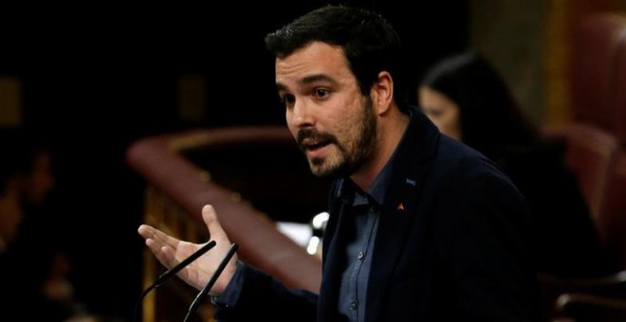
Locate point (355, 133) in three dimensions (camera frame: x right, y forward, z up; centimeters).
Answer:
(6, 361, 4)

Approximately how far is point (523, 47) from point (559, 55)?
470mm

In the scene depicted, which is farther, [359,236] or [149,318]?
[149,318]

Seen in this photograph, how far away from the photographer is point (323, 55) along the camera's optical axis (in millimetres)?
3590

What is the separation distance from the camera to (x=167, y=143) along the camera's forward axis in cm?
862

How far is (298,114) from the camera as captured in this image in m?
3.63

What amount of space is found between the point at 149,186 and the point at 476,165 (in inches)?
181

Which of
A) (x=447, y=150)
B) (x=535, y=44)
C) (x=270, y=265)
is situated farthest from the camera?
(x=535, y=44)

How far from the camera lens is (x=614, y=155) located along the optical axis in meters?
8.23

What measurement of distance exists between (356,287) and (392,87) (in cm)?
30

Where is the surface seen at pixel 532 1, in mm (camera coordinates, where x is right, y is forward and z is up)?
(960, 10922, 699)

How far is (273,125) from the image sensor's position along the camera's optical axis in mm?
14016

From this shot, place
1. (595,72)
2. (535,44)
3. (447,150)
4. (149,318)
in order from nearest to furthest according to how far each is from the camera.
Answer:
(447,150) < (149,318) < (595,72) < (535,44)

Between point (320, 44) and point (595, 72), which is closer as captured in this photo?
point (320, 44)

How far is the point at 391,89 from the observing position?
144 inches

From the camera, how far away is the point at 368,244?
3645mm

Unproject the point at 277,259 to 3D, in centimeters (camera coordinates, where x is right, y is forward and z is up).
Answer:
(-7, 472, -19)

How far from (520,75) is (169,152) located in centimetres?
330

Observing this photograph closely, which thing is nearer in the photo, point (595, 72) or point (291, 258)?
point (291, 258)

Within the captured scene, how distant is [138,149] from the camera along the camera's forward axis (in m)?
8.30

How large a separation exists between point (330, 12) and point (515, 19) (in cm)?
757

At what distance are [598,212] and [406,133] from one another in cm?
479

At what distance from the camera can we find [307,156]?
3.69 metres
